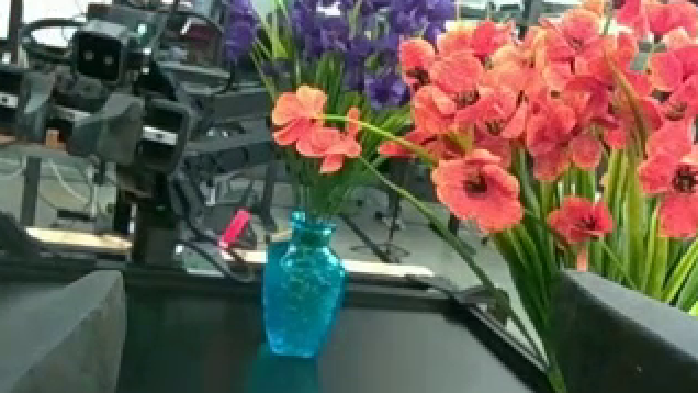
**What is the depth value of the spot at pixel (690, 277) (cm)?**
The spot at pixel (690, 277) appears at a camera distance of 28cm.

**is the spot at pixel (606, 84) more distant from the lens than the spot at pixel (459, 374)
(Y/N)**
N.

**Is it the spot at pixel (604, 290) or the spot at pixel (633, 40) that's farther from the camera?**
Between the spot at pixel (604, 290) and the spot at pixel (633, 40), the one lying at greater depth is the spot at pixel (633, 40).

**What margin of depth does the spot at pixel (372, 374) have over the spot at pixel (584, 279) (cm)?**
Depth-wise, the spot at pixel (372, 374) exceeds the spot at pixel (584, 279) by 56cm.

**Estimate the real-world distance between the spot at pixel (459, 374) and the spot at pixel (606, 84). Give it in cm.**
The spot at pixel (459, 374) and the spot at pixel (606, 84) sit about 47cm from each other.

